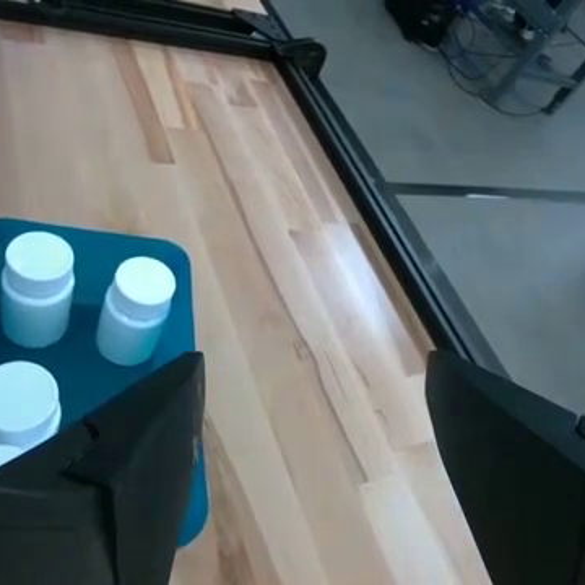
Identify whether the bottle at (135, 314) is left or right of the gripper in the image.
Left.
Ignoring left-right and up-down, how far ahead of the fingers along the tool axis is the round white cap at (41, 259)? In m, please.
Approx. 0.184 m.
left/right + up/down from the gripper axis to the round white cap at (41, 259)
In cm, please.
14.1 cm left, 3.1 cm down.
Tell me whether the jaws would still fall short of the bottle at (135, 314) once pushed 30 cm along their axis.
No.
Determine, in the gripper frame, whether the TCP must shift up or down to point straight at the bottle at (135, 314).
Down.
